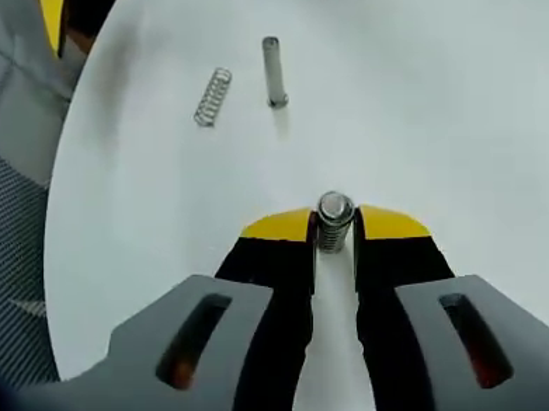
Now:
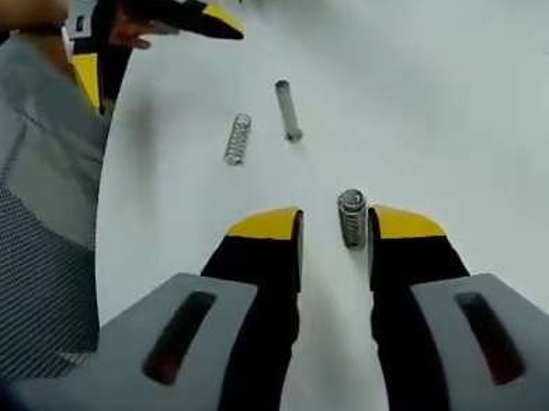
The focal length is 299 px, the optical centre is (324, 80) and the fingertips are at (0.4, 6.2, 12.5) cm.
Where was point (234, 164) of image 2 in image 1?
[205, 125]
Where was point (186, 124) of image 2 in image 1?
[161, 71]
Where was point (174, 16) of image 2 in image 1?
out of view
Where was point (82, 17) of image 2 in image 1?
out of view
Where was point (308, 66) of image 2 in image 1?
[304, 23]
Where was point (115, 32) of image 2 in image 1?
out of view
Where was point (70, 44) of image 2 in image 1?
out of view
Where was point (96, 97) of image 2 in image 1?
[56, 36]
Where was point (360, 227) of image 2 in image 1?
[338, 236]
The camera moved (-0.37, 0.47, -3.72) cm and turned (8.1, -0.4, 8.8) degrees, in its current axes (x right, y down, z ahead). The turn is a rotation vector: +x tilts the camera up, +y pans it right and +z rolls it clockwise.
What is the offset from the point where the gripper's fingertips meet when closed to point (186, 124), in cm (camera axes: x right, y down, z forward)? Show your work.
Same point in image 1: (161, 71)
Lens distortion: too large to triangulate
Depth by eye ≈ 29.6 cm
Right of the camera ≈ -14.9 cm
Down from the camera ≈ 4.7 cm
Offset = (right, down, depth) - fingertips = (-14.9, 4.7, 29.6) - (0.4, 6.2, 12.5) = (-15.3, -1.5, 17.1) cm
Between the fingers? no
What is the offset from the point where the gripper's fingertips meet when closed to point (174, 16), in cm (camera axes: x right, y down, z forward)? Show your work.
Same point in image 1: out of view, so can't triangulate
Depth by eye ≈ 26.3 cm
Right of the camera ≈ -14.7 cm
Down from the camera ≈ -6.4 cm
Offset = (right, down, depth) - fingertips = (-14.7, -6.4, 26.3) - (0.4, 6.2, 12.5) = (-15.1, -12.6, 13.8) cm
Between the fingers? no
